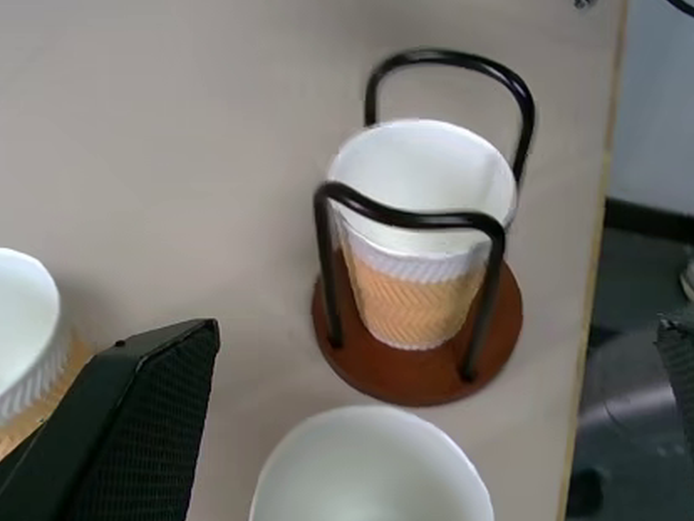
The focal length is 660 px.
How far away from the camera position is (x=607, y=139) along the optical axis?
1.324 ft

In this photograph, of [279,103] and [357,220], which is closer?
[357,220]

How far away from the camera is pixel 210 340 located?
10.0 centimetres

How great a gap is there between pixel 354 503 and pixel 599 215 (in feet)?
0.71

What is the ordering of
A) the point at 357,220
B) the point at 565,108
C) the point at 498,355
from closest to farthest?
1. the point at 357,220
2. the point at 498,355
3. the point at 565,108

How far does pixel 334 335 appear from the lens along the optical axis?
31.3 centimetres

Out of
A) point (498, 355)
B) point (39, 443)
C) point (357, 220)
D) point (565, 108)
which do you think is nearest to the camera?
point (39, 443)

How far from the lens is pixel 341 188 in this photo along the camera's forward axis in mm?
230

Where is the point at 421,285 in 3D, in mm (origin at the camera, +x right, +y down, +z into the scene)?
(30, 10, 261)

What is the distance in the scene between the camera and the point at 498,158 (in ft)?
0.85

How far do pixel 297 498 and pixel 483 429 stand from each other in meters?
0.10

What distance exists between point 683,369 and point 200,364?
0.07 m

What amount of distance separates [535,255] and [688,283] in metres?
0.77

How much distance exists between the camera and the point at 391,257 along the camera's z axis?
24.8 centimetres

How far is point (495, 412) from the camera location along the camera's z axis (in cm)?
30.6

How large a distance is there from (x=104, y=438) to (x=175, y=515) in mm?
24

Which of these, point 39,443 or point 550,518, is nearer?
point 39,443

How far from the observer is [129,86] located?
1.484 feet

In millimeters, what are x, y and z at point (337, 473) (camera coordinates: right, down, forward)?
(-3, 81, 246)

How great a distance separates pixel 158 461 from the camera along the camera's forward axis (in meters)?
0.08

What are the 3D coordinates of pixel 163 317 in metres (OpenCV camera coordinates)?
(-0.095, 0.030, 0.344)
